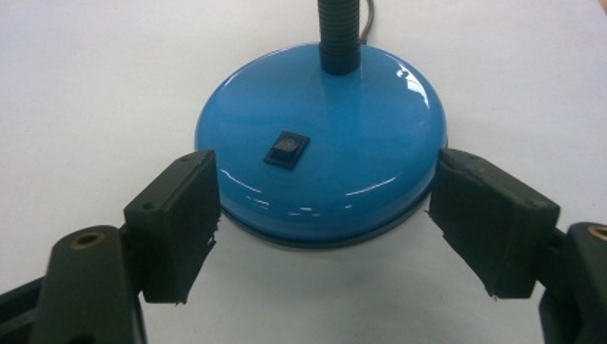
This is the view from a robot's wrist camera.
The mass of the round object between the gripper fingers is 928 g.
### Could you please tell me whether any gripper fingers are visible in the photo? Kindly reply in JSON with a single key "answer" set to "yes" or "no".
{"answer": "yes"}

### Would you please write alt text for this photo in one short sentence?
Two dark gripper fingers are on either side of a shiny round base with a ribbed neck on a pale surface.

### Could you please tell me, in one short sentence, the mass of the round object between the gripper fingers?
Its mass is 928 g.

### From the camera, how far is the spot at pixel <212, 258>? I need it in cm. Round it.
15

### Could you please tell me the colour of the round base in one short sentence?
The round base is blue.

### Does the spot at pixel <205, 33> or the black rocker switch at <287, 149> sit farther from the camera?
spot at pixel <205, 33>

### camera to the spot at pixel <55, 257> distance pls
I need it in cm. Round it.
6

